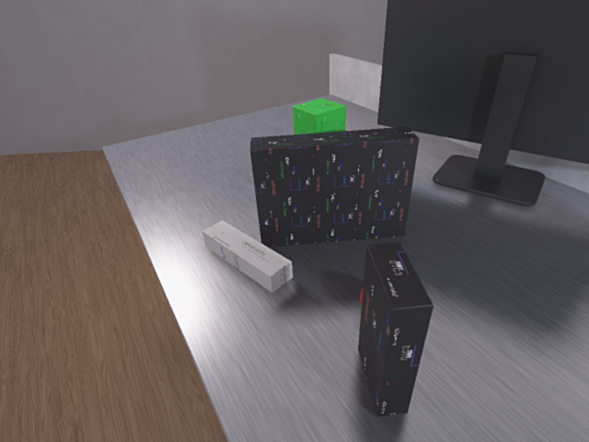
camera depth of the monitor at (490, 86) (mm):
781
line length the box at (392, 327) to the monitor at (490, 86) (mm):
662
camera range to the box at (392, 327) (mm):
346
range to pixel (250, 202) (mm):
847
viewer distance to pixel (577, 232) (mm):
703
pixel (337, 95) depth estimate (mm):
1473
